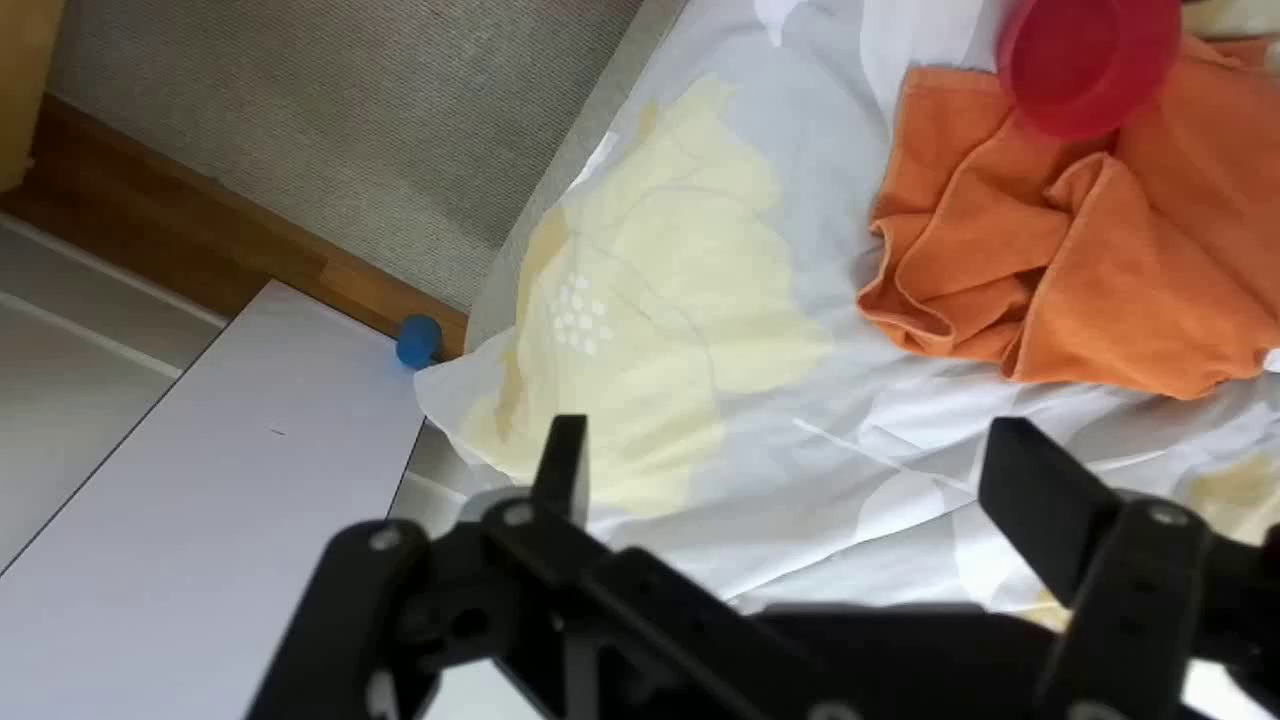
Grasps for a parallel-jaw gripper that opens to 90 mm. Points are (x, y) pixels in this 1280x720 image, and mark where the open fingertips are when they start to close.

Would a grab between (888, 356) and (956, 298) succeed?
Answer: Yes

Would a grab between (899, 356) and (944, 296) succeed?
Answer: Yes

